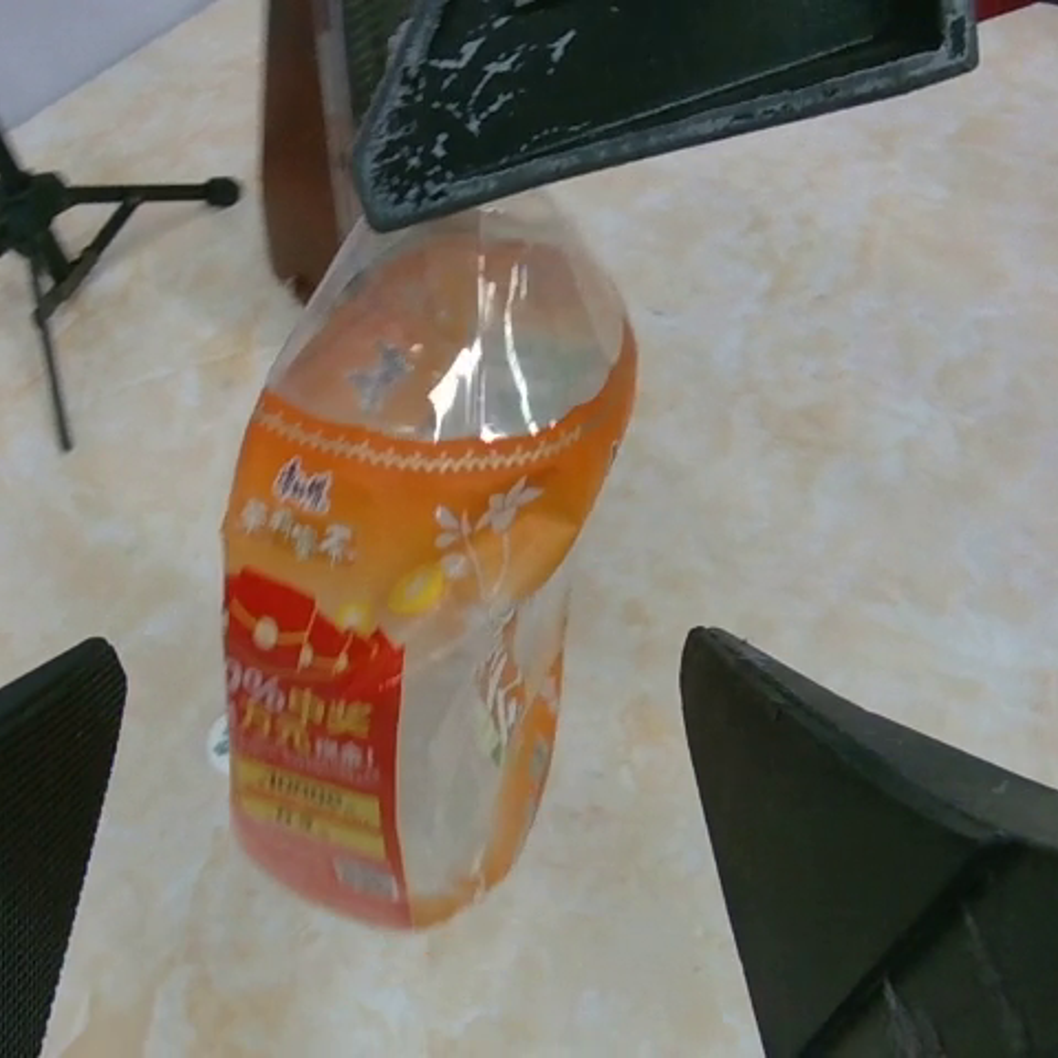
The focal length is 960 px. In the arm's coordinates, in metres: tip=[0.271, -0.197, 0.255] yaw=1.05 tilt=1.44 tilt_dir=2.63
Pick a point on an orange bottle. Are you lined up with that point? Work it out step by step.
Orange bottle: at (437, 428)
Where the gripper would land if lowered straight down: (407, 669)
Offset right in the picture ≈ 0.008 m
Offset up in the picture ≈ 0.026 m
Picture right, in the arm's axes = (cos(yaw), sin(yaw)) = (cos(1.05), sin(1.05)) = (0.498, 0.867)
Picture up, in the arm's axes = (-sin(yaw), cos(yaw)) = (-0.867, 0.498)
Move = offset right × picture right + offset up × picture up = 0.008 × (0.498, 0.867) + 0.026 × (-0.867, 0.498) = (-0.019, 0.020) m
New position = tip + move = (0.271, -0.197) + (-0.019, 0.020) = (0.252, -0.177) m
Distance to move = √((-0.019)² + 0.020²) = 0.028 m
Lined up (within 0.02 m)? 0.028 ≥ 0.02, so no
